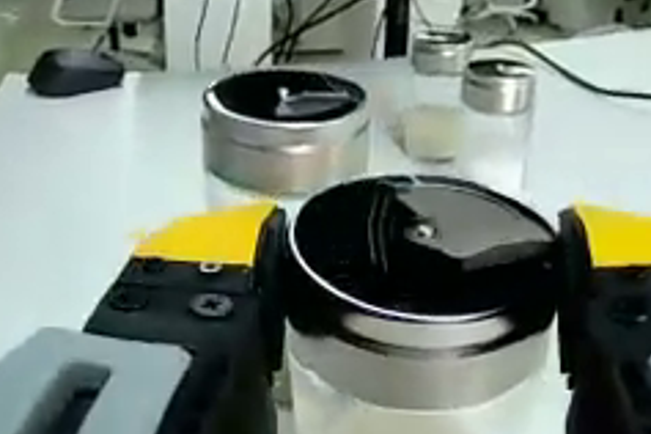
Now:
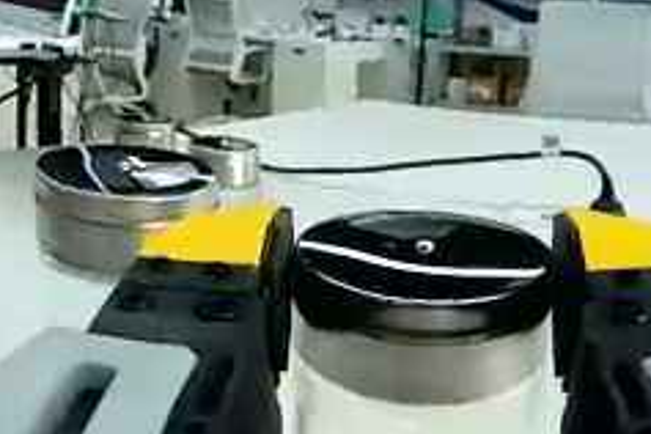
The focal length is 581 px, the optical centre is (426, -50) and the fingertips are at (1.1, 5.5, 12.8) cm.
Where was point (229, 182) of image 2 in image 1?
[497, 108]
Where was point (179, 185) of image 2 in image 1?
[320, 113]
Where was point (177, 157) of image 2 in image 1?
[347, 87]
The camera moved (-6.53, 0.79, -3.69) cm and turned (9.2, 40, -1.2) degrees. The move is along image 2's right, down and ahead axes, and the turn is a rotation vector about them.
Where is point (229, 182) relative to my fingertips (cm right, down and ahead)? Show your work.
Match in image 1: (497, 108)
Lens distortion: too large to triangulate
Depth by eye ≈ 30.1 cm
Right of the camera ≈ -11.3 cm
Down from the camera ≈ 13.3 cm
Offset = (right, down, depth) − fingertips = (-11.3, 13.3, 30.1) − (1.1, 5.5, 12.8) = (-12.4, 7.8, 17.3) cm
If I closed now, would that point be between the fingertips? no
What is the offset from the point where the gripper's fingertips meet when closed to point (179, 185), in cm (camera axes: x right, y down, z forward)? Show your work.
Match in image 1: (320, 113)
Lens distortion: noticeable, but triangulation still works here
With the camera's turn undone = (320, 113) rotated by (-9.2, -40, 1.2) degrees = (-328, 345)
Disparity in x = -328 − 179 = -507 px
Pixels from centre = -328 − 426 = -754 px
Depth = (focal length × move right − pixels from centre × move ahead) / disparity = (581 × (-6.53) − (-754) × (-3.69)) / (-507) = (-3793.93 − 2782.26) / (-507) = -6576.19 / (-507) = 13.0 cm
Right of the camera ≈ -6.3 cm
Down from the camera ≈ 6.0 cm
Offset = (right, down, depth) − fingertips = (-6.3, 6.0, 13.0) − (1.1, 5.5, 12.8) = (-7.4, 0.5, 0.2) cm
If I closed now, would that point be between the fingertips? no
